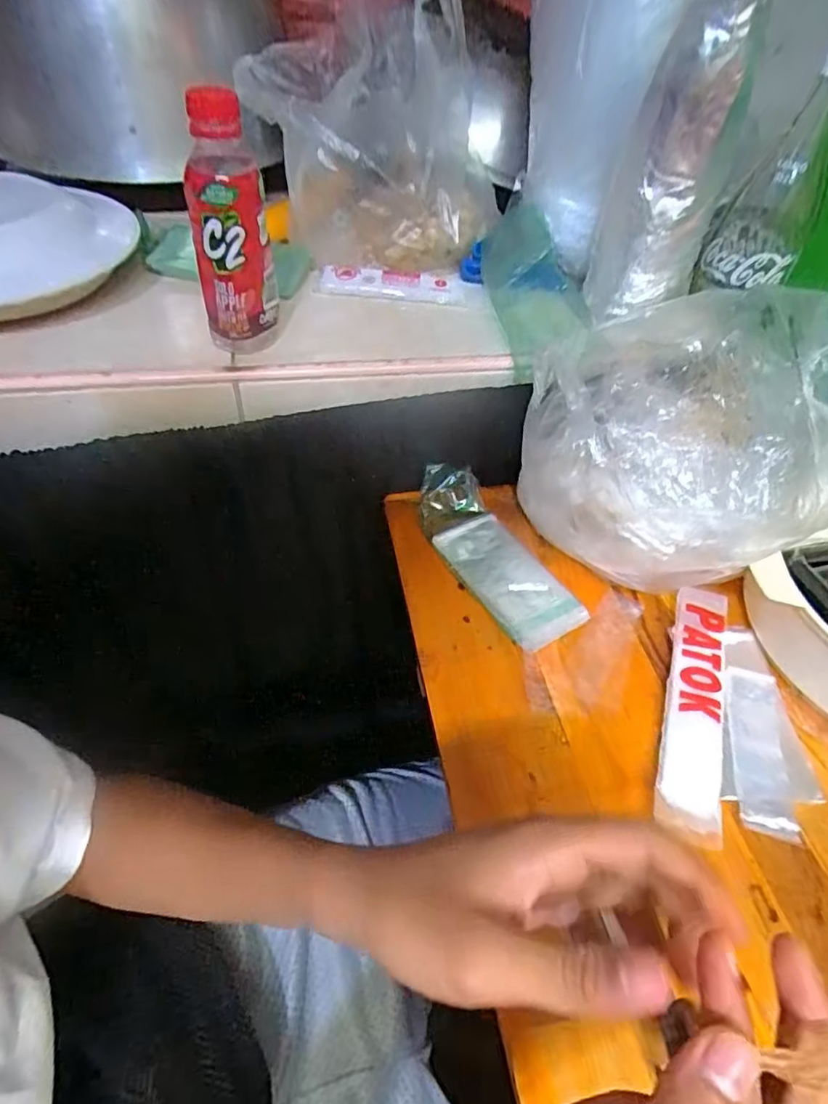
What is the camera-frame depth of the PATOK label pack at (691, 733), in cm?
40.4
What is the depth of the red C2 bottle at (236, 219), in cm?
38.6
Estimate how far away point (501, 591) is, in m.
0.47
